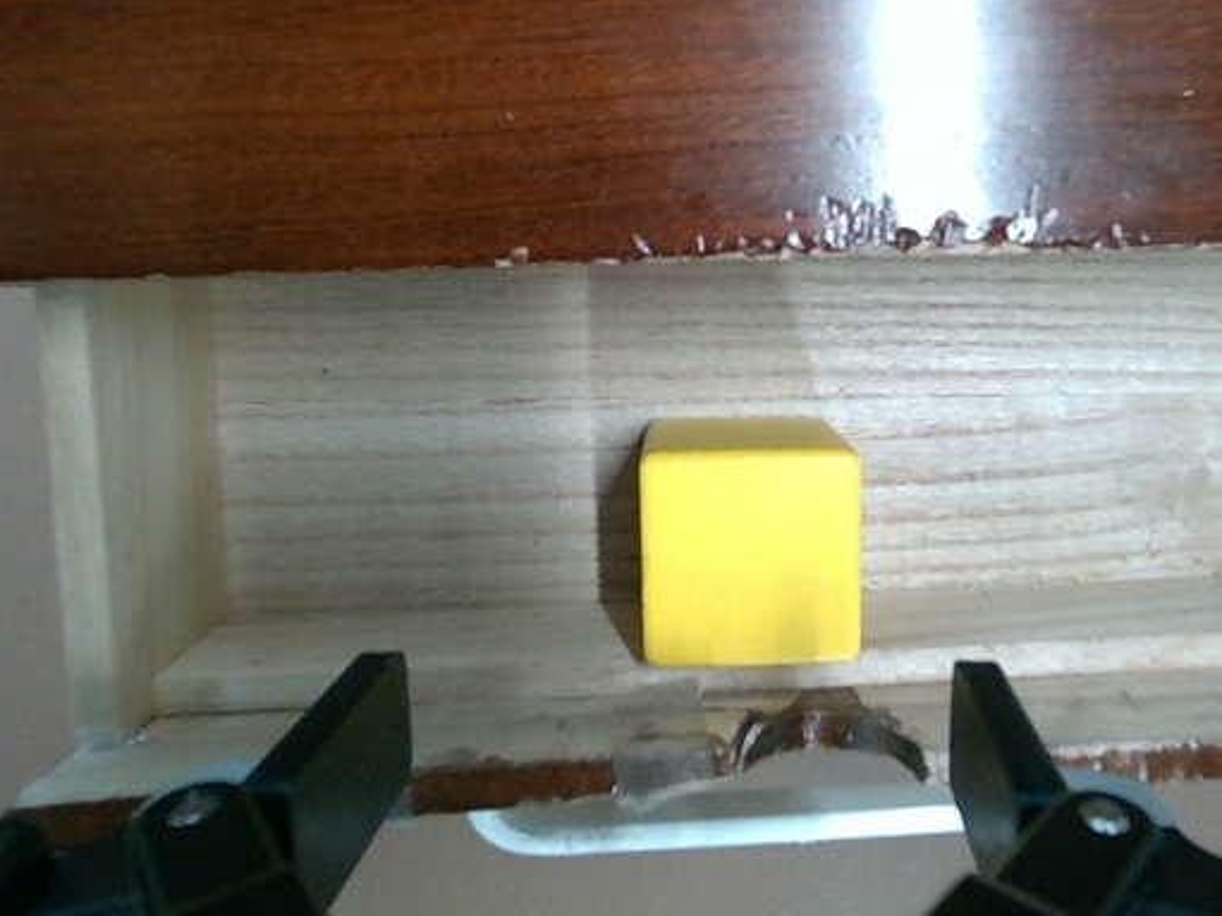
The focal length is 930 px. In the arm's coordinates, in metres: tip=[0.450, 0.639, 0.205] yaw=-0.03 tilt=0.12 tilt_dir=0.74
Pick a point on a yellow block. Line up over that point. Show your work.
Yellow block: pixel (752, 498)
Where the gripper would land: (683, 604)
Error right in the picture ~ 0.015 m
Error up in the picture ~ 0.023 m
Picture right, in the arm's axes = (cos(yaw), sin(yaw)) = (cos(-0.03), sin(-0.03)) = (1.000, -0.030)
Picture up, in the arm's axes = (-sin(yaw), cos(yaw)) = (0.030, 1.000)
Move = error right * picture right + error up * picture up = 0.015 * (1.000, -0.030) + 0.023 * (0.030, 1.000) = (0.016, 0.023) m
New position = tip + move = (0.450, 0.639) + (0.016, 0.023) = (0.466, 0.662) m
Distance to move = sqrt(0.016**2 + 0.023**2) = 0.028 m
Already lined up (within 0.02 m)? 0.028 >= 0.02, so no
